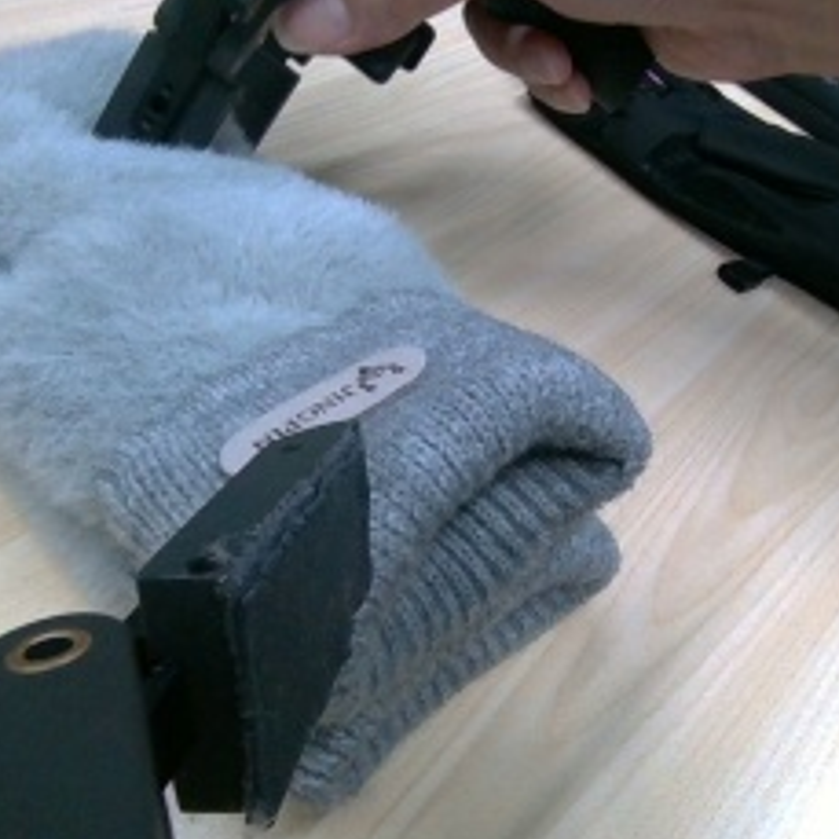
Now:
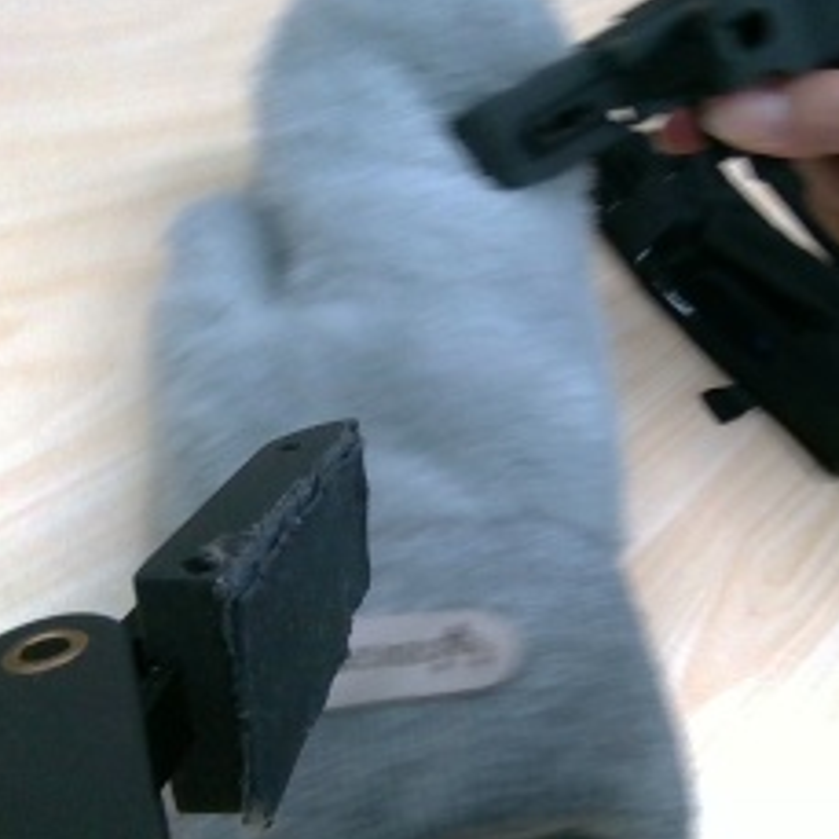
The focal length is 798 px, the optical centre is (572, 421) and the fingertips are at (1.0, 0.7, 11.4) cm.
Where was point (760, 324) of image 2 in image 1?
[763, 204]
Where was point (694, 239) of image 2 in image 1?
[690, 146]
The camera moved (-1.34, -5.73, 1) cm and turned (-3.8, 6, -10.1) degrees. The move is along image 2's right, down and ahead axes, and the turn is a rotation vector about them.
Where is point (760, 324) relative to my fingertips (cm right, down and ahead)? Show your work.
In image 1: (763, 204)
Lens distortion: small
With the camera's turn undone = (763, 204) rotated by (3.8, -6, 10.1) degrees = (719, 181)
Parallax in y = 181 - 324 = -143 px
Pixels from centre = 181 - 421 = -240 px
Depth = (focal length · move down - pixels from centre · move ahead) / parallax = (798 · (-5.73) - (-240) · 1) / (-143) = (-4572.54 - (-240)) / (-143) = -4332.54 / (-143) = 30.3 cm
Right of the camera = (x - centre x) · depth / focal length = (760 - 572) · 30.3 / 798 = 7.1 cm
Down from the camera = (y - centre y) · depth / focal length = (324 - 421) · 30.3 / 798 = -3.7 cm
From the fingertips = (right, down, depth) - fingertips = (7.1, -3.7, 30.3) - (1.0, 0.7, 11.4) = (6.1, -4.4, 18.9) cm
Would the fingertips close on that exact spot? no
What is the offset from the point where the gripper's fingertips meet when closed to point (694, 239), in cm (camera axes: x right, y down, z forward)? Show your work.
In image 1: (690, 146)
Lens distortion: small
With the camera's turn undone = (690, 146) rotated by (3.8, -6, 10.1) degrees = (659, 108)
Parallax in y = 108 - 239 = -131 px
Pixels from centre = 108 - 421 = -313 px
Depth = (focal length · move down - pixels from centre · move ahead) / parallax = (798 · (-5.73) - (-313) · 1) / (-131) = (-4572.54 - (-313)) / (-131) = -4259.54 / (-131) = 32.5 cm
Right of the camera = (x - centre x) · depth / focal length = (694 - 572) · 32.5 / 798 = 5.0 cm
Down from the camera = (y - centre y) · depth / focal length = (239 - 421) · 32.5 / 798 = -7.4 cm
From the fingertips = (right, down, depth) - fingertips = (5.0, -7.4, 32.5) - (1.0, 0.7, 11.4) = (4.0, -8.1, 21.1) cm
Would the fingertips close on that exact spot? no
